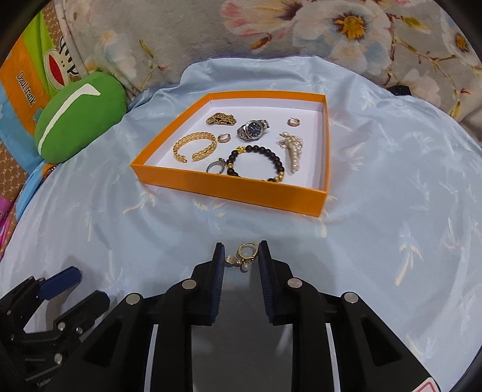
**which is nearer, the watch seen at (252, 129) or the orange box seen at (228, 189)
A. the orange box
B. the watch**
A.

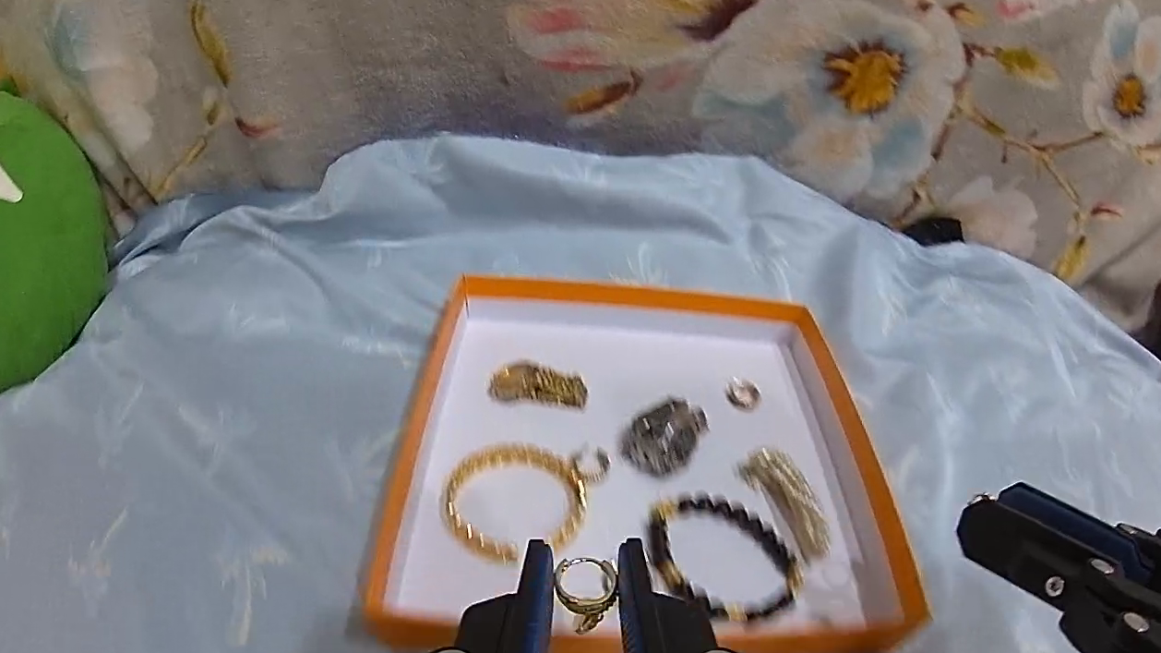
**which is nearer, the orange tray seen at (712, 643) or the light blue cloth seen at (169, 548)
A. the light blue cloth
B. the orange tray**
B.

